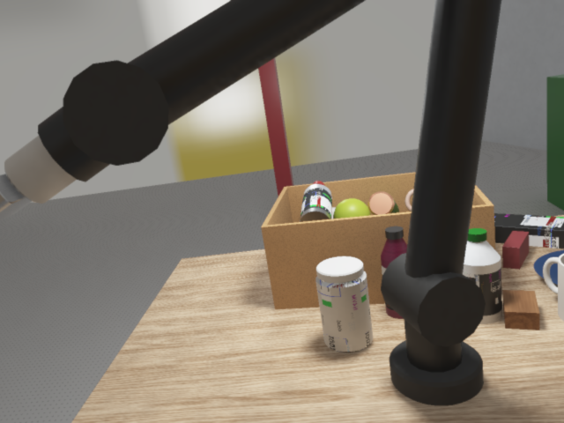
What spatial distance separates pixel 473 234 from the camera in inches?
31.09

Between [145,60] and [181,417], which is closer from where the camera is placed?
[145,60]

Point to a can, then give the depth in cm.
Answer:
[382,204], 102.1 cm

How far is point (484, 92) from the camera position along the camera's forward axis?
0.575 meters

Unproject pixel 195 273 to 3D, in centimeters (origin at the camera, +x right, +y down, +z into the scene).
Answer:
(-21.3, 15.2, 119.9)

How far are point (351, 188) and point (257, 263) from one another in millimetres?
289

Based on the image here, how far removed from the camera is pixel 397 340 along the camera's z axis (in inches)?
31.46

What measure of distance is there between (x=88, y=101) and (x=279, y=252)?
55.2 centimetres

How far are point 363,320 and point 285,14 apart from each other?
1.573ft

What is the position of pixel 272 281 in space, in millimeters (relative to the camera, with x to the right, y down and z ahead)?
(-18, 134, 942)

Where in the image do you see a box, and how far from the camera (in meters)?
(537, 229), 1.055 meters

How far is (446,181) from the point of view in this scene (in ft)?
1.940

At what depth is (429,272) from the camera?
0.619m

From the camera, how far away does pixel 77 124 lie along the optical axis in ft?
1.399

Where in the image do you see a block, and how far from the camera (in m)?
[521, 310], 0.779 m

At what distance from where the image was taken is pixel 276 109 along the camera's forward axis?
7.789 feet

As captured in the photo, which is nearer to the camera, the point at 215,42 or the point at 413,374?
the point at 215,42

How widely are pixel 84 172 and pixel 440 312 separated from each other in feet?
1.438

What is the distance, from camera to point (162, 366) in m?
0.820

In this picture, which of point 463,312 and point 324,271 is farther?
point 324,271

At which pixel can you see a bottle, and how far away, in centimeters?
[316, 203], 99.7 centimeters
